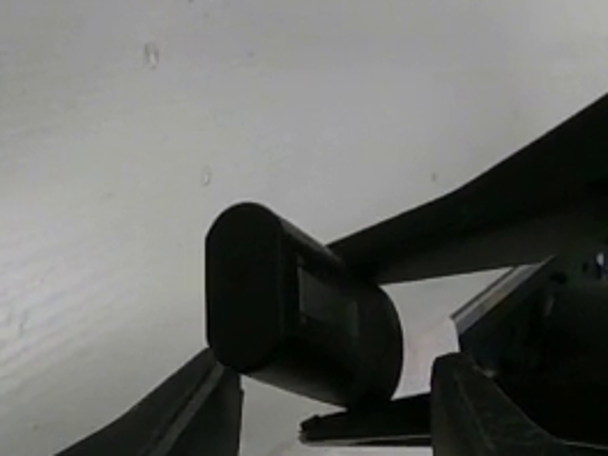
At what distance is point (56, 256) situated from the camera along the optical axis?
27.5 centimetres

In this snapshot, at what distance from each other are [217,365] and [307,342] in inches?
0.56

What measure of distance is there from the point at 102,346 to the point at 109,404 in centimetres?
2.0

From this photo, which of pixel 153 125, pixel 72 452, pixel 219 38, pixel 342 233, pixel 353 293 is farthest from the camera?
pixel 342 233

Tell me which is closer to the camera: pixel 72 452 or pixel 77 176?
pixel 72 452

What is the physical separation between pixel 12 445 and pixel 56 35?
0.121 meters

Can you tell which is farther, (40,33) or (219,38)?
(219,38)

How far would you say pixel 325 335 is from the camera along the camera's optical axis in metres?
0.145

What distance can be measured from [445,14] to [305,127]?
0.386ft

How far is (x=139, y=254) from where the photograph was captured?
0.982ft

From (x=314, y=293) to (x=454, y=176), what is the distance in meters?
0.320

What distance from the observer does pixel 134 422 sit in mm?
109

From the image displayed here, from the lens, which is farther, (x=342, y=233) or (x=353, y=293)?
(x=342, y=233)

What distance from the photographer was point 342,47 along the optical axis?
375 millimetres

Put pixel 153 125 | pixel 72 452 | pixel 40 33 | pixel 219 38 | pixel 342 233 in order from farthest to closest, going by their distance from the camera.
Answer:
pixel 342 233, pixel 219 38, pixel 153 125, pixel 40 33, pixel 72 452

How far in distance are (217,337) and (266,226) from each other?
1.8cm

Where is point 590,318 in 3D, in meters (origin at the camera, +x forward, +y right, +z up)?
(0.499, 0.162, -0.051)

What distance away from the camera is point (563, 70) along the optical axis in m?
0.539

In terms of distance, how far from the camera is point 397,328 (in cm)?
17.6

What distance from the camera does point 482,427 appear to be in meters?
0.103

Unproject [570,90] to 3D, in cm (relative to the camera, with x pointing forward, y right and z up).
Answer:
(55.0, 16.4, 8.5)

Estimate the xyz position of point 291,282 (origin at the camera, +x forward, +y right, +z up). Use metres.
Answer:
(0.136, -0.002, -0.008)

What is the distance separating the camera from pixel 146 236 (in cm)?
30.1
